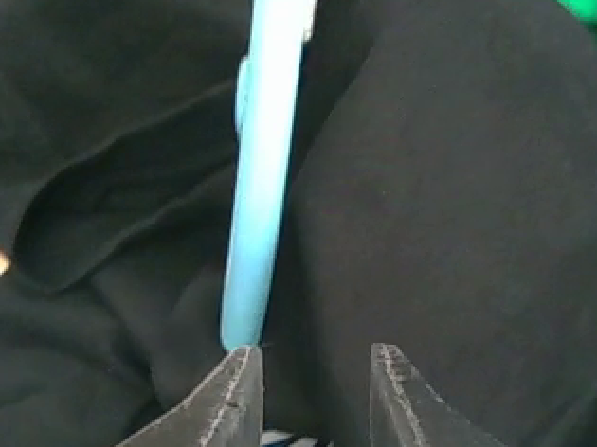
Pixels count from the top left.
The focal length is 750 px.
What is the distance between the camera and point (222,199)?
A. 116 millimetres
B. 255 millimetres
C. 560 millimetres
B. 255 millimetres

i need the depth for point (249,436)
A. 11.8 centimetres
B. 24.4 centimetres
A. 11.8 centimetres

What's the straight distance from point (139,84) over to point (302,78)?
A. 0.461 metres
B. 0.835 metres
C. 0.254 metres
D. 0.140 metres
D. 0.140 metres

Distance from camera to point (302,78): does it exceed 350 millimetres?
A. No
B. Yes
A. No

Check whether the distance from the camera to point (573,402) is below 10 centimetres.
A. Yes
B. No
B. No

